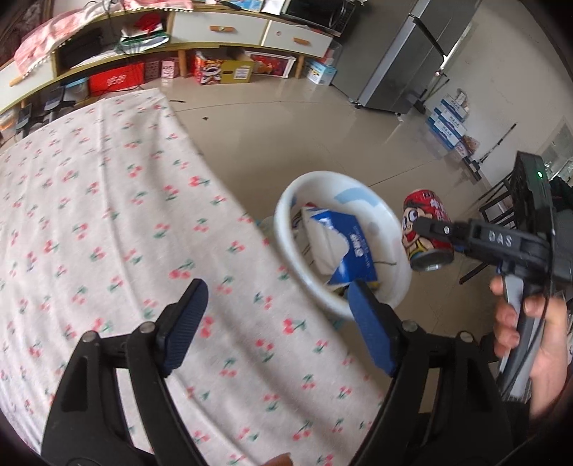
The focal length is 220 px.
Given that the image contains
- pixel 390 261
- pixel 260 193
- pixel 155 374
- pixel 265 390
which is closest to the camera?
pixel 155 374

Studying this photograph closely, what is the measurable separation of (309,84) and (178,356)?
1575mm

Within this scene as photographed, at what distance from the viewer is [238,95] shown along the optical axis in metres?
0.899

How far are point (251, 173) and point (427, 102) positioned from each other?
3371 millimetres

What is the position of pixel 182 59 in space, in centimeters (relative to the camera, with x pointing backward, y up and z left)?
(-77.0, 80.2, 45.9)

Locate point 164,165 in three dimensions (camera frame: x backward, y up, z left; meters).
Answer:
(-0.193, 0.060, 0.112)

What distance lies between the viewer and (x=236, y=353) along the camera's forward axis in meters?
0.131

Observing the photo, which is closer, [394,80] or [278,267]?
[278,267]

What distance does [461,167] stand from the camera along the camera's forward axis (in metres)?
1.807

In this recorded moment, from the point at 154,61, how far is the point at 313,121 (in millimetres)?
860

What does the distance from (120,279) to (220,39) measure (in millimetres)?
1123

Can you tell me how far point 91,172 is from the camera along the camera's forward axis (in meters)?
0.155

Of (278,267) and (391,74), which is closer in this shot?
(278,267)

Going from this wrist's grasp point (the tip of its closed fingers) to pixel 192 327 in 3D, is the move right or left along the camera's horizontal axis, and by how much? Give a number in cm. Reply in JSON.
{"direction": "left", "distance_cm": 3.8}

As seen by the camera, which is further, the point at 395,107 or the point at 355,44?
the point at 395,107

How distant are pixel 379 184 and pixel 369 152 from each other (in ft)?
0.744

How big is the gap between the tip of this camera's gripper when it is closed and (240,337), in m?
0.051

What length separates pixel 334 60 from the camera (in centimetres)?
120.4

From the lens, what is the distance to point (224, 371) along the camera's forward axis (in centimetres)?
12.0

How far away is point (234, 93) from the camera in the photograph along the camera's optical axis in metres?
0.898

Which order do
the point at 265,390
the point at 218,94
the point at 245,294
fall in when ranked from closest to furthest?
1. the point at 265,390
2. the point at 245,294
3. the point at 218,94

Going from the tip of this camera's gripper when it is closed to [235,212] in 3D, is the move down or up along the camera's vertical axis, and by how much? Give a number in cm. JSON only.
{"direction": "up", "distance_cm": 4.7}

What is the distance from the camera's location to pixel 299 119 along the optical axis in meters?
0.933

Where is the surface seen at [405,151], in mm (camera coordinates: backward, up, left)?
(-1213, 487, -840)

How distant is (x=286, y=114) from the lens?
918mm

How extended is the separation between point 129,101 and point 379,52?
143.9 cm

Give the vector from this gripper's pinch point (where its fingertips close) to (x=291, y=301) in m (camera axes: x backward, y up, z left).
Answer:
(-0.037, -0.025, -0.011)
